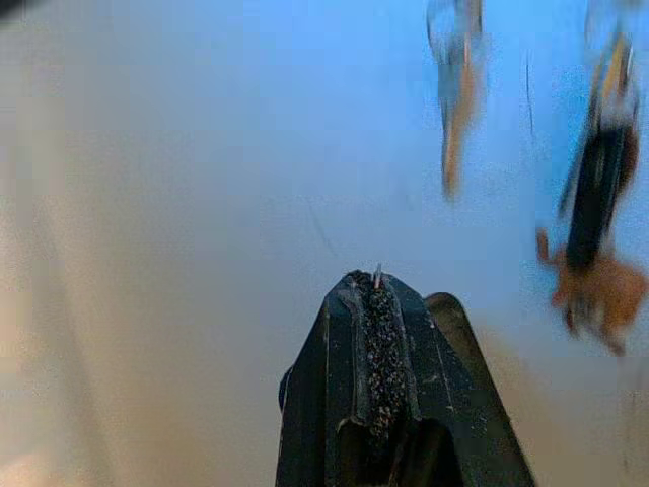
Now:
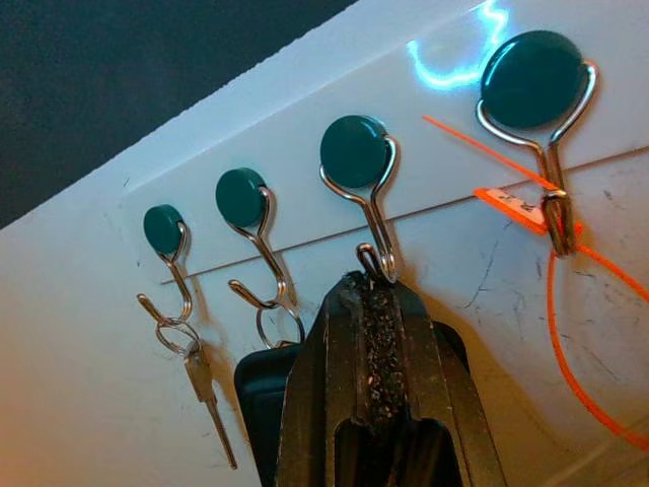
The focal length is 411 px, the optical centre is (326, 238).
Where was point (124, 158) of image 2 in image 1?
out of view
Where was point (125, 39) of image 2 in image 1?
out of view
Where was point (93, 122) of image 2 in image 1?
out of view
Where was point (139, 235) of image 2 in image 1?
out of view
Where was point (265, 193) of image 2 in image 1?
out of view
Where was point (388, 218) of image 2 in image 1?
out of view
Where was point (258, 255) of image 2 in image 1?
out of view
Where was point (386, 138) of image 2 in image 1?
out of view
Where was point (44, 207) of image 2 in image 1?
out of view
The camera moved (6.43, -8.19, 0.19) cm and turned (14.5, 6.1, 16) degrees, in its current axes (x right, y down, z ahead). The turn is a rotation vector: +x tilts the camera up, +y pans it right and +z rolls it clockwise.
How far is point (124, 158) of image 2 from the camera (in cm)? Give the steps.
In image 1: out of view, so can't triangulate
Depth ≈ 16.3 cm
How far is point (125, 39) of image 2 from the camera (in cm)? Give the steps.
In image 1: out of view, so can't triangulate
Depth ≈ 14.5 cm
